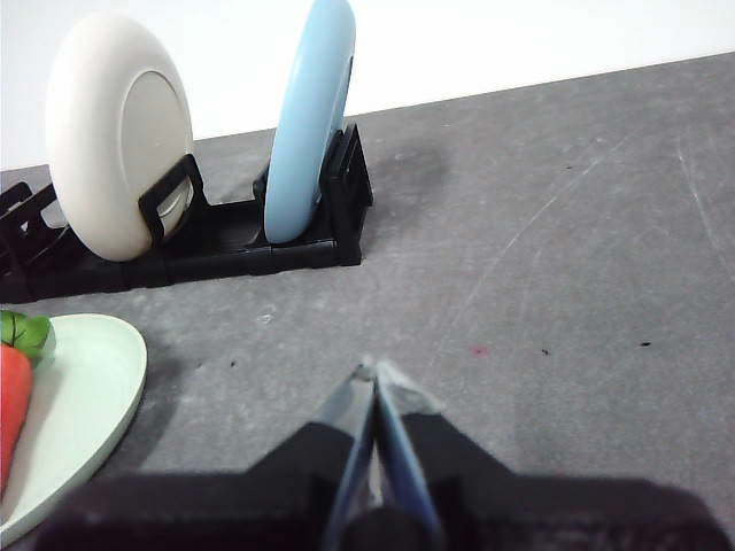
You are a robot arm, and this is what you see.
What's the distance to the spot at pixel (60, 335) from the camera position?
0.376 m.
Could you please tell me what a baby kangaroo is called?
A joey.
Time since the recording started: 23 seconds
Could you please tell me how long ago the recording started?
23 seconds ago.
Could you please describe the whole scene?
A gripper points out over a dark grey surface with some scratches and small marks. At the back left, a black rack holds a white dish and a light blue dish upright. At the left edge, a pale green plate holds a red-orange object and something green and leafy.
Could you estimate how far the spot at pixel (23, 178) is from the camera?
0.814 m.
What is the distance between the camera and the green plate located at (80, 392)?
0.339 m.
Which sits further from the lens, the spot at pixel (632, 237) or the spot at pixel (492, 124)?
The spot at pixel (492, 124).
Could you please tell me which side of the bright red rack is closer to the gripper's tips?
The rack is actually black rather than red, and its right end is closer to the gripper's tips.
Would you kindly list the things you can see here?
I can see a black rack, a white dish, a light blue dish, a pale green plate with a red-orange object and a green leafy item on it, a grey surface and a gripper.
